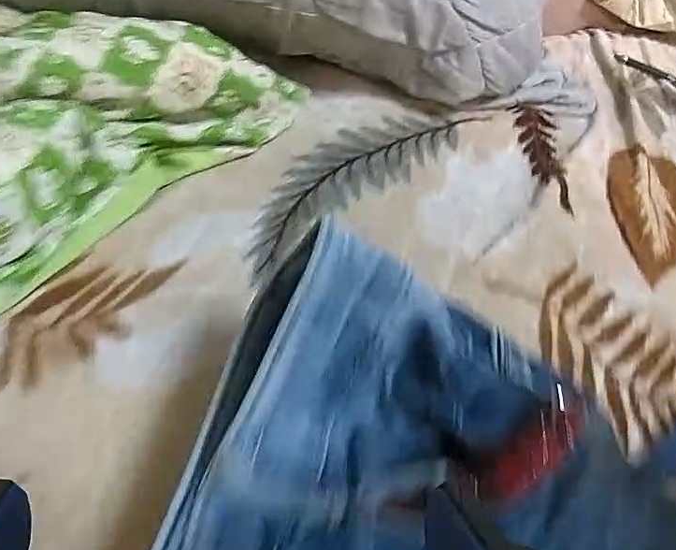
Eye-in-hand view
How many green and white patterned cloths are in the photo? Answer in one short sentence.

There is one green and white patterned cloth.

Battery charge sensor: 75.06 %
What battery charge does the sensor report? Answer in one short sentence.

The battery charge is 75.06 %.

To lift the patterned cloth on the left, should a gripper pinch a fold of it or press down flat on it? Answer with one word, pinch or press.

Pinch

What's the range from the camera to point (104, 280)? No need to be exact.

305 millimeters.

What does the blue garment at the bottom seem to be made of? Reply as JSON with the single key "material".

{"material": "denim"}

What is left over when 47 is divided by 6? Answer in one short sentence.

The remainder is 5.

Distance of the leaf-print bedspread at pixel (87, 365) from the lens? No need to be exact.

270 millimeters.

